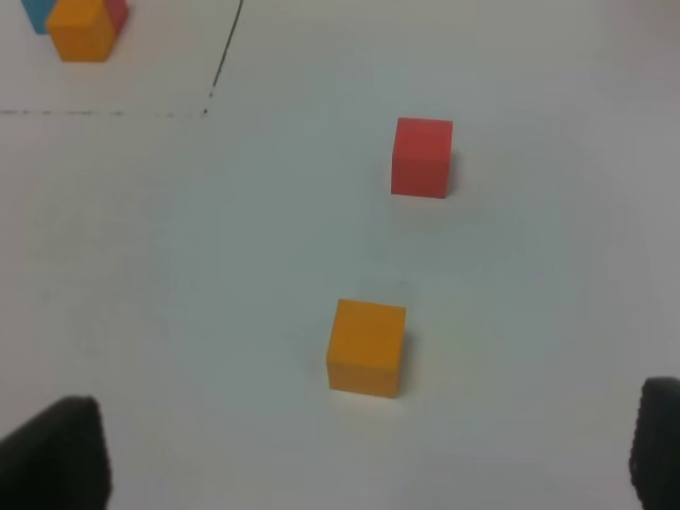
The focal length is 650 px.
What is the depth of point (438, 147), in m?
0.45
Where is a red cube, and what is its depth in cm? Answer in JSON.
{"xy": [422, 158], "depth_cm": 44.6}
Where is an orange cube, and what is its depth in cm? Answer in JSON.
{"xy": [367, 346], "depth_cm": 35.6}
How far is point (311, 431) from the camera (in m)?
0.36
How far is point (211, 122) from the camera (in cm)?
52.2
